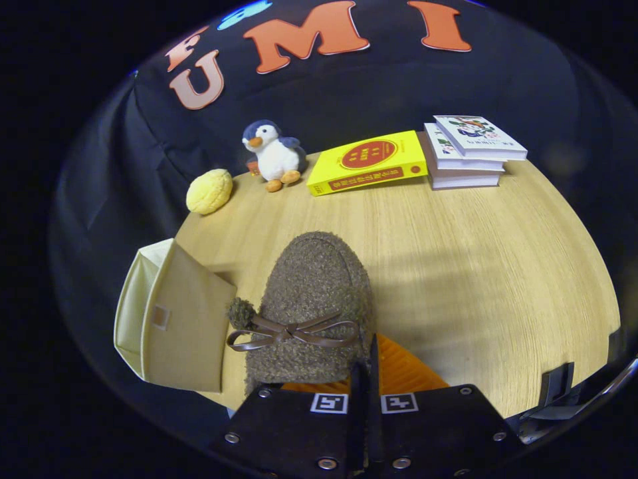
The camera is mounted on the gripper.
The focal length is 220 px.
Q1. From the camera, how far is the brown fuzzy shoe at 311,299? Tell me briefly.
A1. Depth: 5.1 inches.

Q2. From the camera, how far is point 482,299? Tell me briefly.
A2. Depth: 8.9 inches.

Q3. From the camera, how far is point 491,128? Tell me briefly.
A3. Depth: 13.2 inches.

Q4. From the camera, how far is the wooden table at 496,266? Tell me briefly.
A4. Depth: 9.5 inches.

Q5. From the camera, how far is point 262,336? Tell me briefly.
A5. Depth: 4.5 inches.

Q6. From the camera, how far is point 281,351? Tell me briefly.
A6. Depth: 4.0 inches.

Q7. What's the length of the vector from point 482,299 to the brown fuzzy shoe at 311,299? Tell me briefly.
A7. It's about 9.8 inches.

